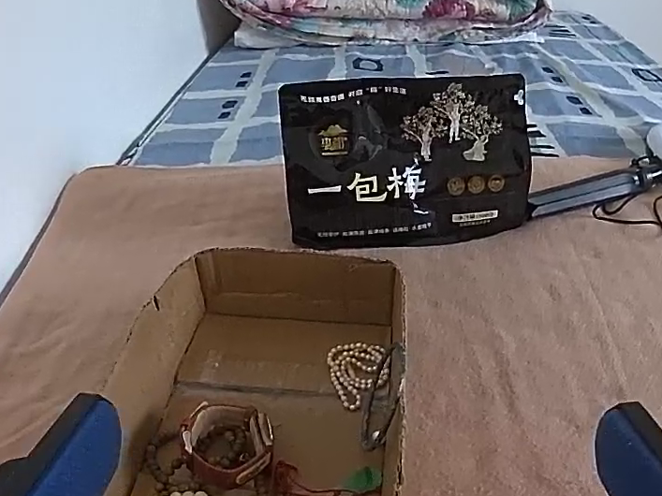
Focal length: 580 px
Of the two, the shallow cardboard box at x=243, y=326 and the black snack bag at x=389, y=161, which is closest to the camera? The shallow cardboard box.
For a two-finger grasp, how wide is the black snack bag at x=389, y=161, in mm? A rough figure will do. About 155 millimetres.
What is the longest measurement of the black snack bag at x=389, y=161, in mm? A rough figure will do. About 231 millimetres.
